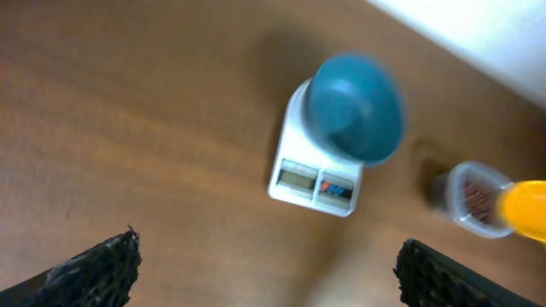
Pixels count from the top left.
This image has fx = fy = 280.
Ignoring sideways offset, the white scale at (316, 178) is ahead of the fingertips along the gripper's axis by 12.3 in.
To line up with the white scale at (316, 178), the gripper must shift right.
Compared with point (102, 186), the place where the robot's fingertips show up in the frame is lower.
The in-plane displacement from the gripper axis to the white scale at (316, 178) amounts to 2.7 in right and 6.3 in down.
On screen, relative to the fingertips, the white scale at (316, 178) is higher.
